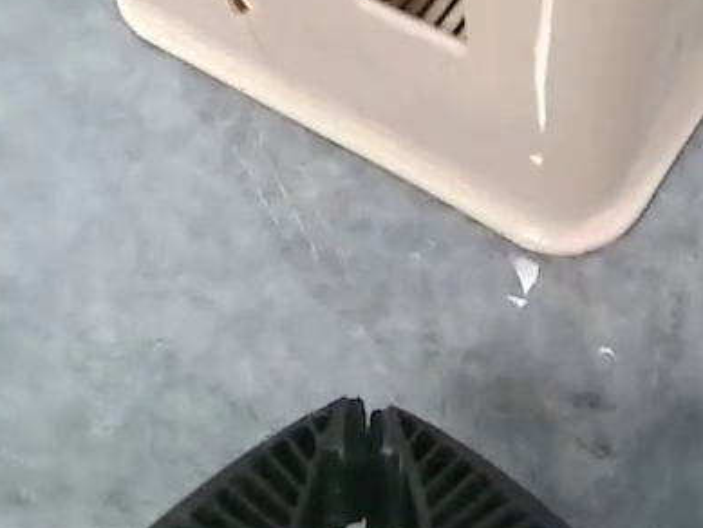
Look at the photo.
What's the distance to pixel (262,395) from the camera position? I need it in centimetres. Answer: 17.1
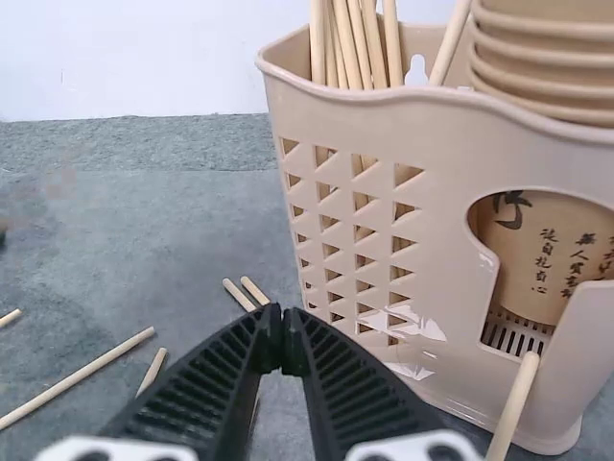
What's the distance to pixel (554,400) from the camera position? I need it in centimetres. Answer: 16.8
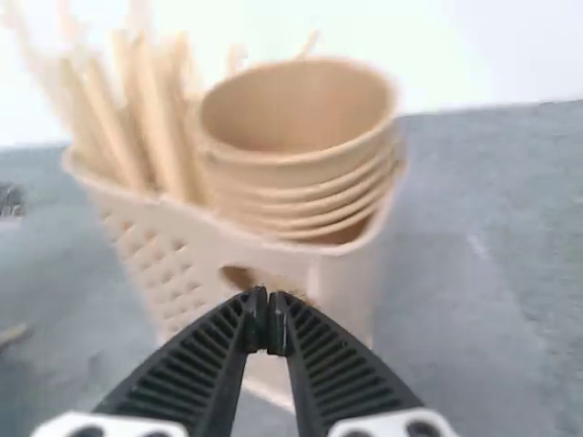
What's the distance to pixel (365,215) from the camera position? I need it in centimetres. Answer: 14.8
